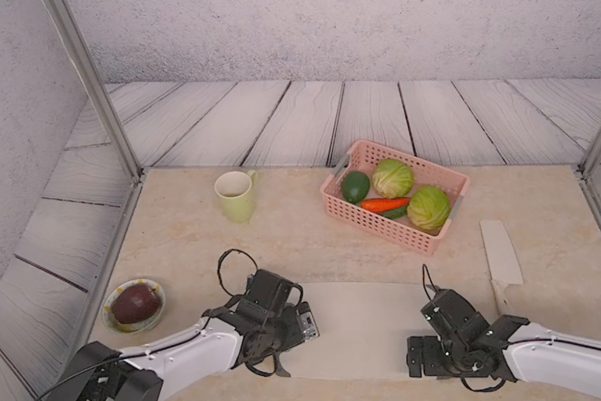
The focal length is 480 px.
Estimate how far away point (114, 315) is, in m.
0.920
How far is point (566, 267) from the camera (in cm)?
104.2
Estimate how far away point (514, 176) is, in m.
1.225
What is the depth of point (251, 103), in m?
1.117
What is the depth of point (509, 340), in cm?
62.3
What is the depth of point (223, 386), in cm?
88.0
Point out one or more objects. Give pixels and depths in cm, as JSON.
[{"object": "orange carrot", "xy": [374, 206], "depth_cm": 111.6}, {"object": "dark green avocado", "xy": [354, 187], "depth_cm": 114.9}, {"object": "pink plastic basket", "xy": [361, 156], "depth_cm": 121.6}, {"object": "dark red onion", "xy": [121, 304], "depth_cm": 91.8}]
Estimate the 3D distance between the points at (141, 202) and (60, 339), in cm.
36.4
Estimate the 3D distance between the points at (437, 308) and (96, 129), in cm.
88.0
